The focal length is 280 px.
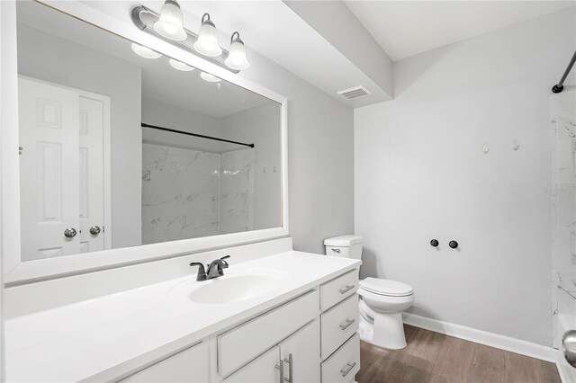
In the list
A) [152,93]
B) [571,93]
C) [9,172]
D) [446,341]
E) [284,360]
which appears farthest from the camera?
[446,341]

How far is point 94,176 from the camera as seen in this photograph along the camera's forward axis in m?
1.12

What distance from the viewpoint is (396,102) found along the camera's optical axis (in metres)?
2.64

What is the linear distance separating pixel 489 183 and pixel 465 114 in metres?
0.60

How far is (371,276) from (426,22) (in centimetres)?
224

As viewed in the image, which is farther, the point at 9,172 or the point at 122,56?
the point at 122,56

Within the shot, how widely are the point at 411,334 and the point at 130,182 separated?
241cm

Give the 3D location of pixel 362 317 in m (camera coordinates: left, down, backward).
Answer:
(-0.63, 1.08, -2.37)

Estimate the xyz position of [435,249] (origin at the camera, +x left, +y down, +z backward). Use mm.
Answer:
(-1284, 506, -2420)

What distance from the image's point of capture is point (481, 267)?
2211mm

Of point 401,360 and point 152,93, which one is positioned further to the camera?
point 401,360

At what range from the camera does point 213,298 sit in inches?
51.8

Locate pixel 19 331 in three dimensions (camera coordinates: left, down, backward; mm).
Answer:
(796, 415, -822)

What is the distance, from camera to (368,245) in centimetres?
279

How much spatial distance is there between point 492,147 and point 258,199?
1864 mm

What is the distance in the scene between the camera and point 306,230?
7.22 ft

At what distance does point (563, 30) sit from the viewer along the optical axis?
1.94 metres

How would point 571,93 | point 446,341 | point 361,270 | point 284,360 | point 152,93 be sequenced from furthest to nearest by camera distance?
point 361,270 > point 446,341 > point 571,93 > point 152,93 > point 284,360

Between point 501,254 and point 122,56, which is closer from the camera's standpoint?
point 122,56

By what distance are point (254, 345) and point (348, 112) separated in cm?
239

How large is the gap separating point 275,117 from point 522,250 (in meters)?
2.06

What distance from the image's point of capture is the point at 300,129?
7.09 feet

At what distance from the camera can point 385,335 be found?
215 cm
